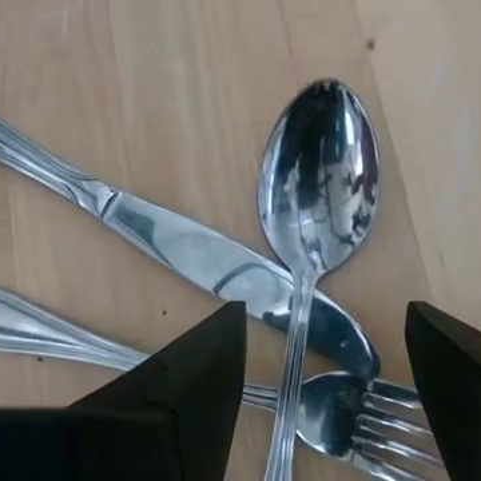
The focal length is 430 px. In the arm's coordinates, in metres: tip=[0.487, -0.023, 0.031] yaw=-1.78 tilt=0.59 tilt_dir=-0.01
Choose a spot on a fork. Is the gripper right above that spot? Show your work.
Fork: pixel (360, 400)
Where the gripper would land: (333, 321)
Gap right in the image ≈ 0.007 m
Gap up in the image ≈ -0.023 m
Image right, in the arm's axes = (cos(yaw), sin(yaw)) = (cos(-1.78), sin(-1.78)) = (-0.208, -0.978)
Image up, in the arm's axes = (-sin(yaw), cos(yaw)) = (0.978, -0.208)
Move = gap right × image right + gap up × image up = 0.007 × (-0.208, -0.978) + (-0.023) × (0.978, -0.208) = (-0.024, -0.002) m
Target = tip + move = (0.487, -0.023) + (-0.024, -0.002) = (0.463, -0.025) m
Length of the move = √((-0.024)² + (-0.002)²) = 0.024 m
Lined up (within 0.02 m)? 0.024 ≥ 0.02, so no
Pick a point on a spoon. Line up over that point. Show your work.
Spoon: pixel (319, 175)
Where the gripper would land: (333, 321)
Gap right in the image ≈ -0.003 m
Gap up in the image ≈ 0.043 m
Image right, in the arm's axes = (cos(yaw), sin(yaw)) = (cos(-1.78), sin(-1.78)) = (-0.208, -0.978)
Image up, in the arm's axes = (-sin(yaw), cos(yaw)) = (0.978, -0.208)
Move = gap right × image right + gap up × image up = -0.003 × (-0.208, -0.978) + 0.043 × (0.978, -0.208) = (0.043, -0.006) m
Target = tip + move = (0.487, -0.023) + (0.043, -0.006) = (0.530, -0.029) m
Length of the move = √(0.043² + (-0.006)²) = 0.043 m
Lined up before moving (within 0.02 m)? 0.043 ≥ 0.02, so no
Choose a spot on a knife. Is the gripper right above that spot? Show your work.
Knife: pixel (140, 234)
Where the gripper would land: (333, 321)
Gap right in the image ≈ -0.066 m
Gap up in the image ≈ 0.030 m
Image right, in the arm's axes = (cos(yaw), sin(yaw)) = (cos(-1.78), sin(-1.78)) = (-0.208, -0.978)
Image up, in the arm's axes = (-sin(yaw), cos(yaw)) = (0.978, -0.208)
Move = gap right × image right + gap up × image up = -0.066 × (-0.208, -0.978) + 0.030 × (0.978, -0.208) = (0.043, 0.058) m
Target = tip + move = (0.487, -0.023) + (0.043, 0.058) = (0.530, 0.035) m
Length of the move = √(0.043² + 0.058²) = 0.072 m
Lined up (within 0.02 m)? 0.072 ≥ 0.02, so no
